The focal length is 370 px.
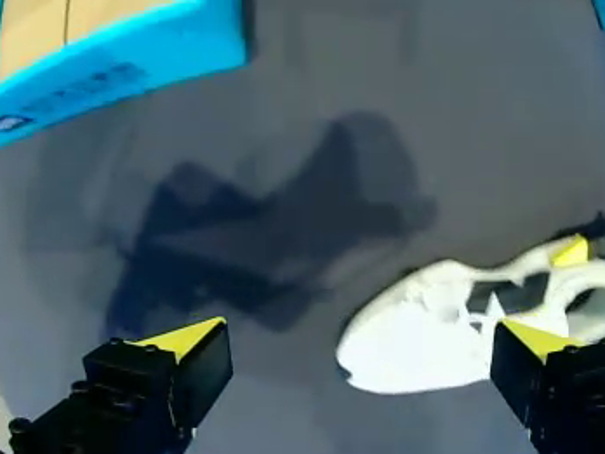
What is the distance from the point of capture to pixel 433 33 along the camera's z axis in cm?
30.0

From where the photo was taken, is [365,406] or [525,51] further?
[365,406]

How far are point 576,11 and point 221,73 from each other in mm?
400

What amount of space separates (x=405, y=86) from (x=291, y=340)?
27.4cm

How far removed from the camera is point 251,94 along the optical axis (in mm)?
324

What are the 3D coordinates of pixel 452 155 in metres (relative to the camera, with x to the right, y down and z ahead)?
(0.141, -0.066, 0.321)

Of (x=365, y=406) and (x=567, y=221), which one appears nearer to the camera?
(x=567, y=221)

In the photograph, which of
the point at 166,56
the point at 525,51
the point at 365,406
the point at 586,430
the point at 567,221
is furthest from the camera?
the point at 365,406

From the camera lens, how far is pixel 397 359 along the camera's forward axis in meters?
0.301

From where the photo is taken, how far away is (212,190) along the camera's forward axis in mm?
343

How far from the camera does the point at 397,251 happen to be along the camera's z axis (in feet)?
1.121

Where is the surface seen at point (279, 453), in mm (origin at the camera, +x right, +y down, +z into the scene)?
(-41, 284, 400)

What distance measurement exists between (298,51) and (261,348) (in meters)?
0.297

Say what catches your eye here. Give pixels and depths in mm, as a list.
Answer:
- shoe (480, 317): 272 mm

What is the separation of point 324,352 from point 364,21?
1.084 feet

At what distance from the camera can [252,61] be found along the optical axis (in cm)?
31.8

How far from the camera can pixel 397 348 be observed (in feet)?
0.983

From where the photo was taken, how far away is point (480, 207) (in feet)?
1.077
